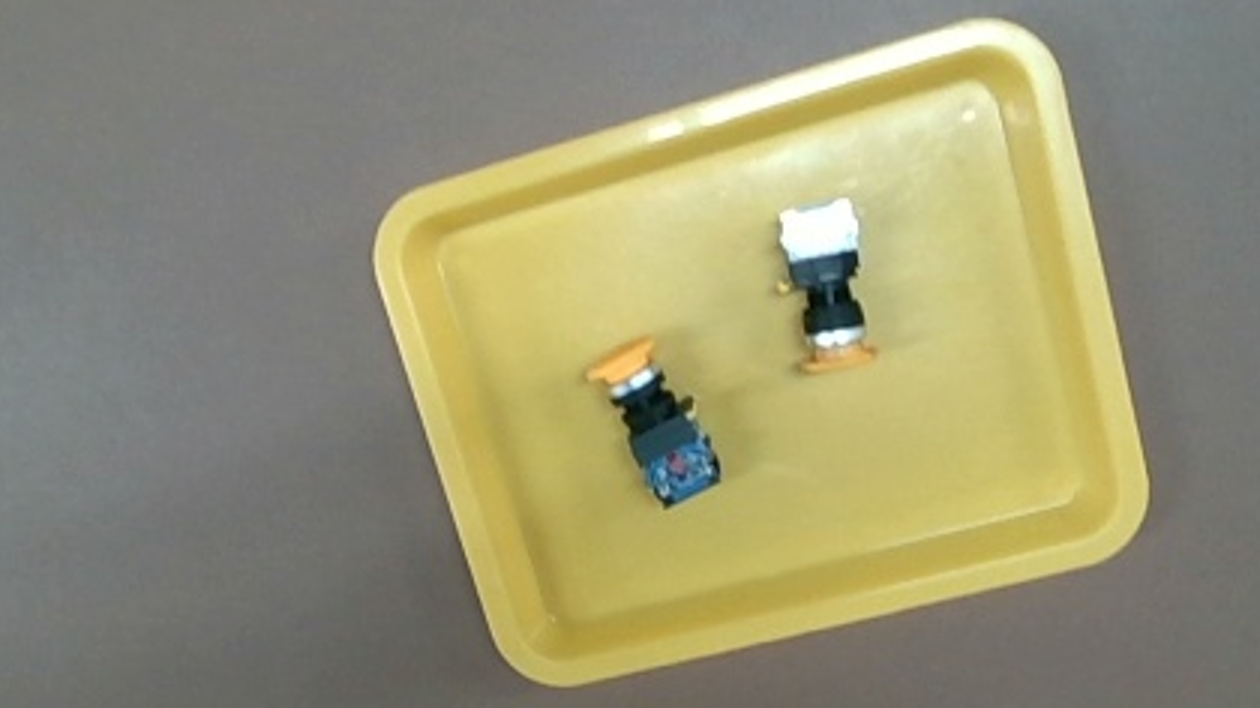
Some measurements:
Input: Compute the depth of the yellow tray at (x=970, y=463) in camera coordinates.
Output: about 58.4 cm
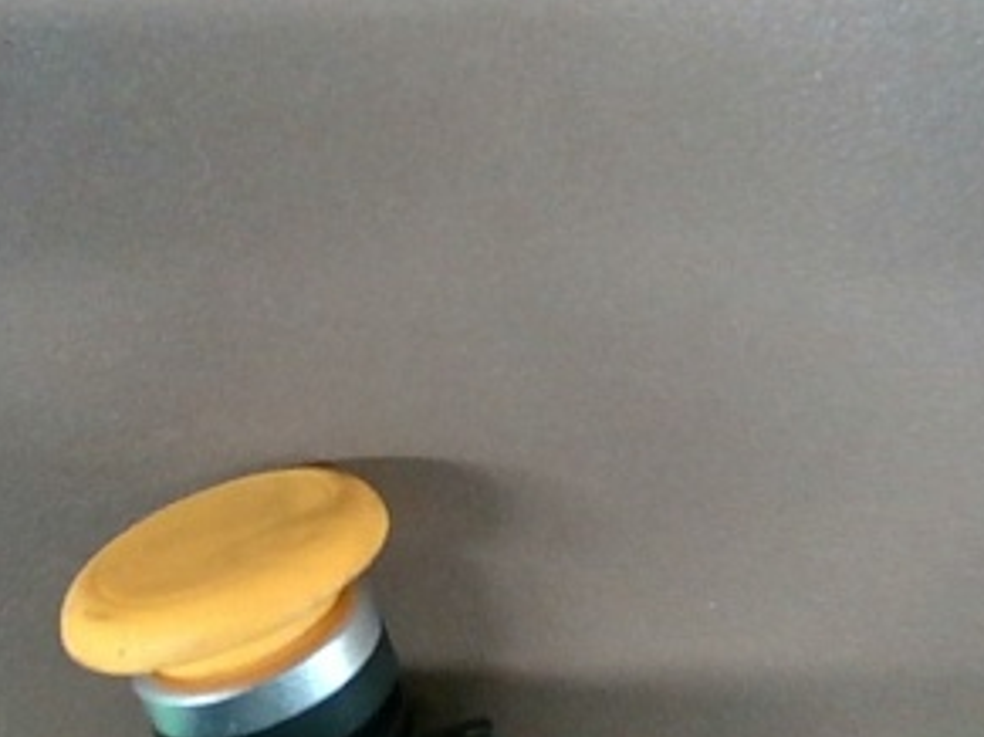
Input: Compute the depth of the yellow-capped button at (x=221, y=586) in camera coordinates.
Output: about 14.0 cm
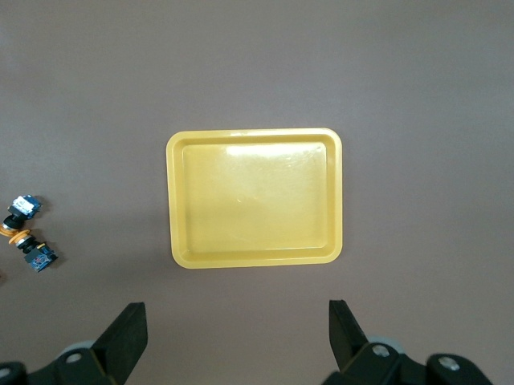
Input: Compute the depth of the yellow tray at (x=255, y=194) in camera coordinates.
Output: about 61.9 cm
